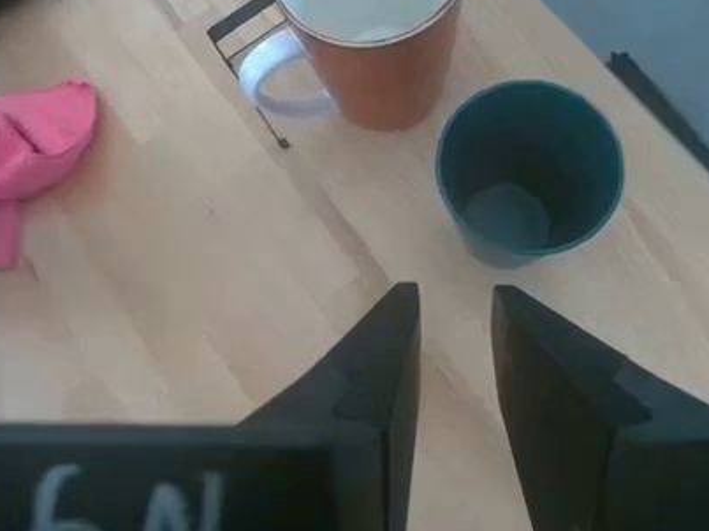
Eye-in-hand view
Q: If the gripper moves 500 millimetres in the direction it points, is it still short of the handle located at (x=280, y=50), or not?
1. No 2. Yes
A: 1.
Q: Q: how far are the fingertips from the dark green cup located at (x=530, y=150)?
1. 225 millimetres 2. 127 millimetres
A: 1.
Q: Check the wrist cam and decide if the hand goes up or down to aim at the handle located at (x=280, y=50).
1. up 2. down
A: 1.
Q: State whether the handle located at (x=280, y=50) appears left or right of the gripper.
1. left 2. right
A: 1.
